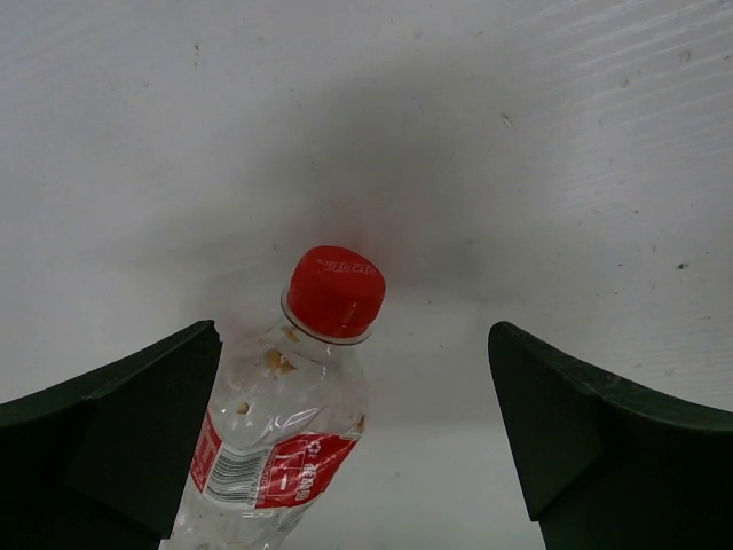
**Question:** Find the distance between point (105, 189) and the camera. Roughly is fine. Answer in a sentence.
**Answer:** Relative to the camera, point (105, 189) sits at a depth of 17 cm.

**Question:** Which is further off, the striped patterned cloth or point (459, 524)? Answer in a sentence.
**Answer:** I don't see any striped patterned cloth in this image.

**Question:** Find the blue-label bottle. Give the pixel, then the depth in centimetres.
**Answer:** I can't spot any blue-label bottle.

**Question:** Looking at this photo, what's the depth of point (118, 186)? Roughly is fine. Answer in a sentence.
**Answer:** Point (118, 186) lies at roughly 16 cm from the camera.

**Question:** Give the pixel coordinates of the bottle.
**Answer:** (288, 425)

